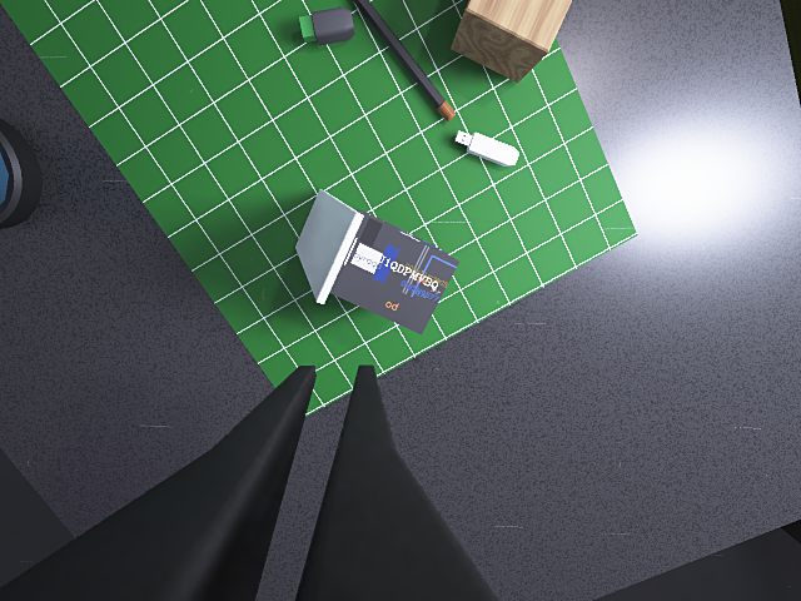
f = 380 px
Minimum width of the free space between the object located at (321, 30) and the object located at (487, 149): 10.4 centimetres
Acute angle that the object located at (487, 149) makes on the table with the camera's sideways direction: 19 deg
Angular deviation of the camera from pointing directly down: 13 deg
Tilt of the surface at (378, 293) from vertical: 90 deg
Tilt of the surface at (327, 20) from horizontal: 0 deg
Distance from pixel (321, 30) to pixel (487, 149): 14.7 centimetres
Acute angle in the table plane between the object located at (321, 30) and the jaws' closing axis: 9 deg
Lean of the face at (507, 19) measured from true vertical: 90 deg
